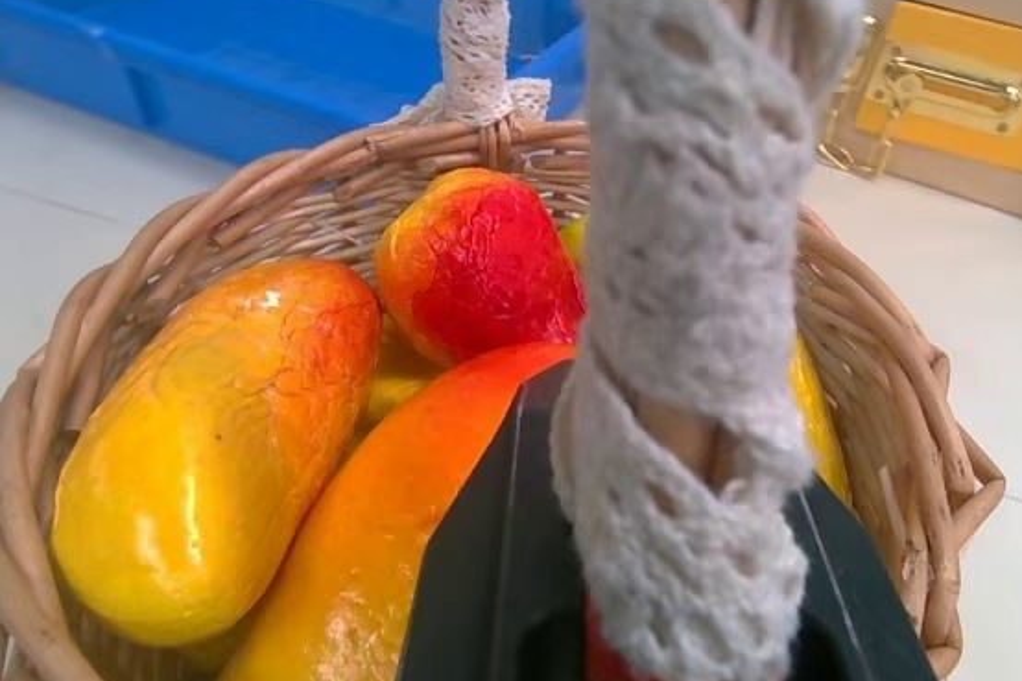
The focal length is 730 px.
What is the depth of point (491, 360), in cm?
14.4
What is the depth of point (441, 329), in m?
0.183
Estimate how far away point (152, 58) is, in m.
0.335
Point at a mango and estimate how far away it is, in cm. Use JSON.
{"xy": [198, 465], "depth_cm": 13.1}
